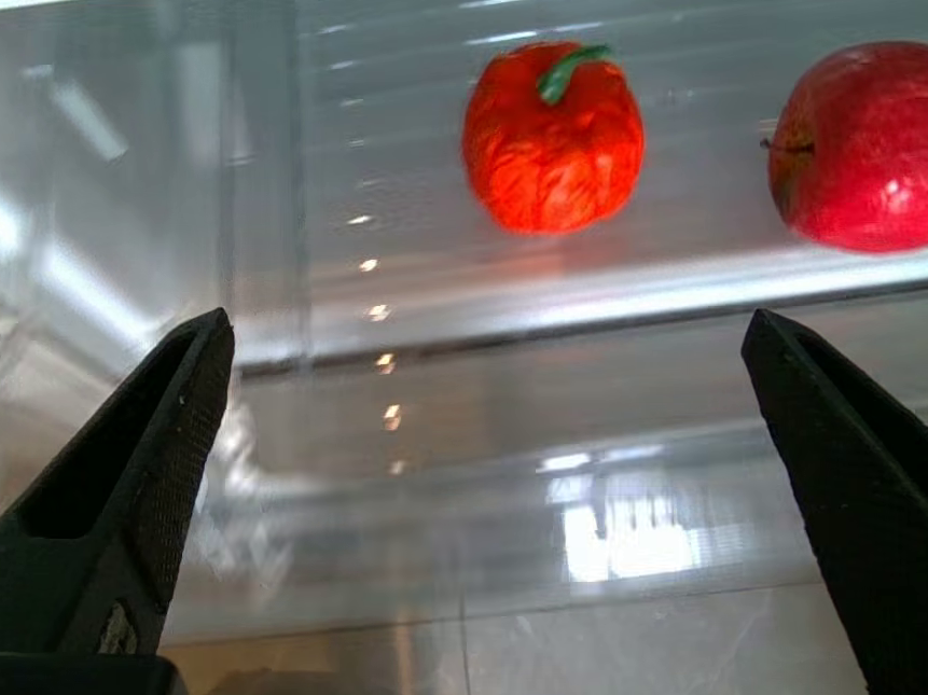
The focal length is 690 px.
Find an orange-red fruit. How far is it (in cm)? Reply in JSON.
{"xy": [553, 139], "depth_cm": 27.1}
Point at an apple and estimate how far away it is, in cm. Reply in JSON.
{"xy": [894, 144], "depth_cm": 24.2}
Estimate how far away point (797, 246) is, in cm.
31.6
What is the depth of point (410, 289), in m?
0.31
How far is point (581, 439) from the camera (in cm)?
33.4
